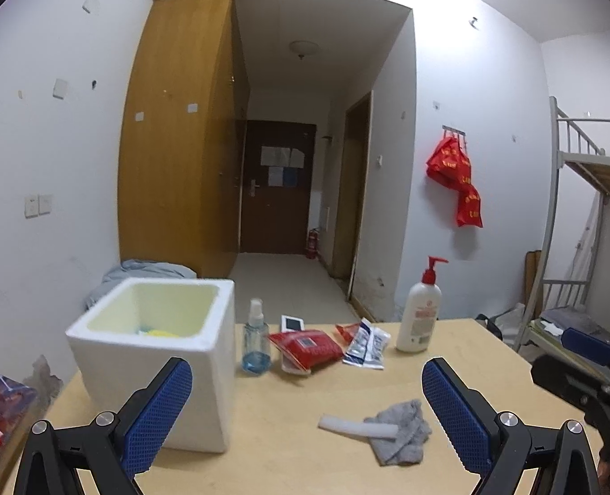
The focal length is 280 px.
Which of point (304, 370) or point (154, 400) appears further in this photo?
point (304, 370)

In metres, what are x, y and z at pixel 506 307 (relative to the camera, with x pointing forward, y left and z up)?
(1.958, -1.820, -0.486)

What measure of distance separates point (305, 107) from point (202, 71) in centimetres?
276.6

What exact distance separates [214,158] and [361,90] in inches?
67.20

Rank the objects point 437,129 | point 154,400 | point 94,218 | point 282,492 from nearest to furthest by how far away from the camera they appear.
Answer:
point 154,400 < point 282,492 < point 94,218 < point 437,129

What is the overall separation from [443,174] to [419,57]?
85.2 cm

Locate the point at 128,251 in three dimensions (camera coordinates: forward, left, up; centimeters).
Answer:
(155.4, 116.5, 0.2)

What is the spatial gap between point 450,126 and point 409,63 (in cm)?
53.5

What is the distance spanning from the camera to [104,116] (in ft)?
3.735

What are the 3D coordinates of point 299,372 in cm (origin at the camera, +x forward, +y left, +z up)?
(41.4, 1.0, -20.1)

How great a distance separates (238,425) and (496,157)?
7.389ft

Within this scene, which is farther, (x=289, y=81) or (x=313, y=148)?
(x=313, y=148)

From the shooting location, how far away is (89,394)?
0.211 meters

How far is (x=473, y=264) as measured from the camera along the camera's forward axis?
70.79 inches

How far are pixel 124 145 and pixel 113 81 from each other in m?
0.449

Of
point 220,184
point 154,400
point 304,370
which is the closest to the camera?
point 154,400

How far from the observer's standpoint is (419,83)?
57.79 inches

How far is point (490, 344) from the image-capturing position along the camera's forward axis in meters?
0.534

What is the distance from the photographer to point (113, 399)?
216 mm

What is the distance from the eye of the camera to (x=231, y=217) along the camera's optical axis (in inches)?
120.31

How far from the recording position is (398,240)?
1.764 m

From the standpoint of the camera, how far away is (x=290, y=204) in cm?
416.0

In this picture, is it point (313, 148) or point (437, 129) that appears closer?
point (437, 129)
